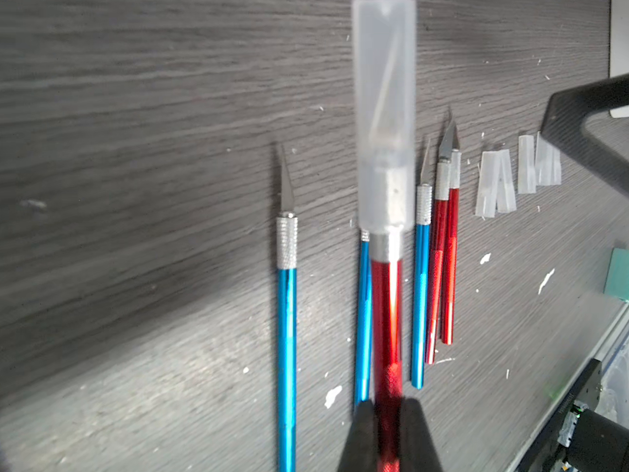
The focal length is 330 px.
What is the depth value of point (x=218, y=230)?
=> 12.7 centimeters.
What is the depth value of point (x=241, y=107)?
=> 12.4 centimeters.
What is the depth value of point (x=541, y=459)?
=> 30.0 centimeters.
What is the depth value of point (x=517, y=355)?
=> 26.2 centimeters.
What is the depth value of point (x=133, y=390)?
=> 12.2 centimeters.
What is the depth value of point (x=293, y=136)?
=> 13.4 centimeters.
